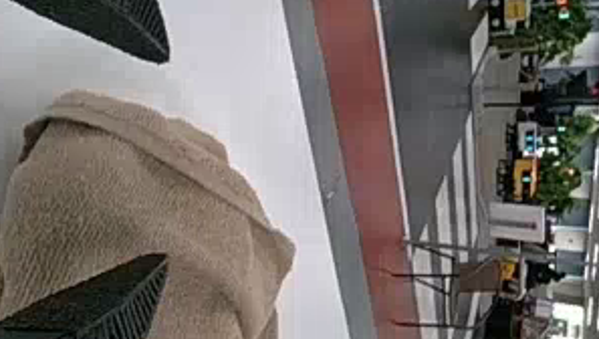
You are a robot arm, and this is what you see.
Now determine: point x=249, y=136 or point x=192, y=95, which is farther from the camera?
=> point x=249, y=136
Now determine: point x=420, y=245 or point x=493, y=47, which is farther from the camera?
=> point x=493, y=47
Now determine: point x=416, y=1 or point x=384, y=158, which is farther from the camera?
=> point x=416, y=1
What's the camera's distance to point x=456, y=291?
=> 3.23 metres
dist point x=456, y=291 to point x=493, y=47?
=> 6.05 metres
